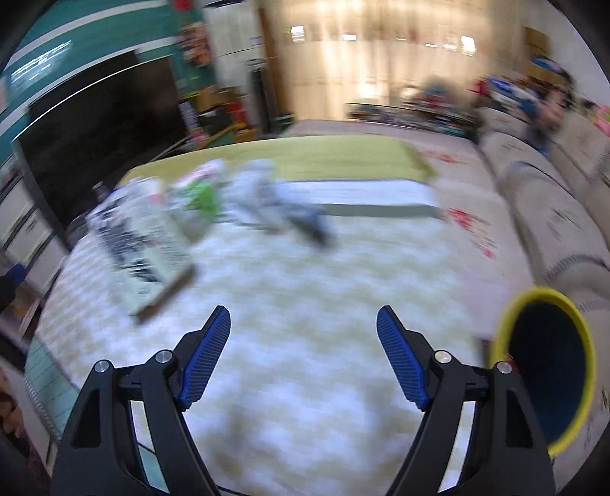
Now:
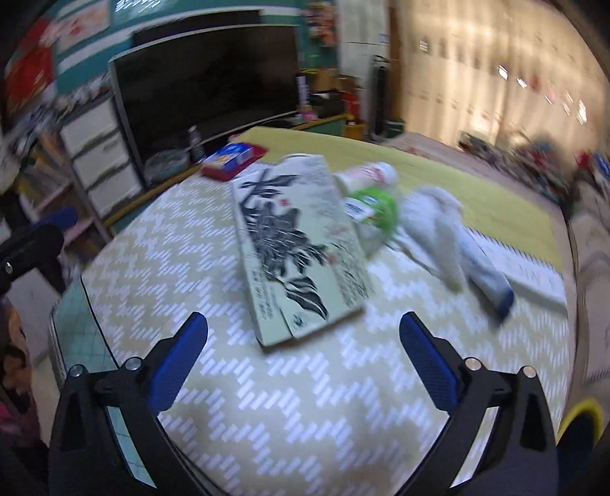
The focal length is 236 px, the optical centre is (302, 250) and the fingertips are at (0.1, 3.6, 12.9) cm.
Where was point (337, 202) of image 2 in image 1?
[152, 203]
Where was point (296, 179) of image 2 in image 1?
[126, 198]
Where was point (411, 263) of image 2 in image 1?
[236, 227]
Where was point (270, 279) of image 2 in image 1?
[120, 268]
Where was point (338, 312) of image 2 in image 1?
[169, 277]
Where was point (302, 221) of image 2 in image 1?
[133, 223]
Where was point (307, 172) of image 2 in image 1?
[132, 191]
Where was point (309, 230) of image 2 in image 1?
[137, 228]
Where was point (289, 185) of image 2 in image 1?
[122, 203]
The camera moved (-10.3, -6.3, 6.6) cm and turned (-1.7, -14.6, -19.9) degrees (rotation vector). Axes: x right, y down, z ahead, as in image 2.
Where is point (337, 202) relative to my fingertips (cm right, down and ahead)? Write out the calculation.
Same point in image 1: (152, 203)
Lens distortion: too large to triangulate
Depth by eye ≈ 17.3 cm
Right of the camera ≈ 2.7 cm
Down from the camera ≈ -3.6 cm
From the fingertips = (right, down, depth) - fingertips = (2.7, -3.6, 17.3) - (0.1, 3.6, 12.9) = (2.6, -7.2, 4.4) cm
If I closed now, would that point be between the fingertips? no
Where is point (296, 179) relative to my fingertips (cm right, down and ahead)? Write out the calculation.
Same point in image 1: (126, 198)
Lens distortion: too large to triangulate
Depth by eye ≈ 16.7 cm
Right of the camera ≈ -0.4 cm
Down from the camera ≈ -5.2 cm
From the fingertips = (right, down, depth) - fingertips = (-0.4, -5.2, 16.7) - (0.1, 3.6, 12.9) = (-0.5, -8.8, 3.8) cm
If I closed now, would that point be between the fingertips? no
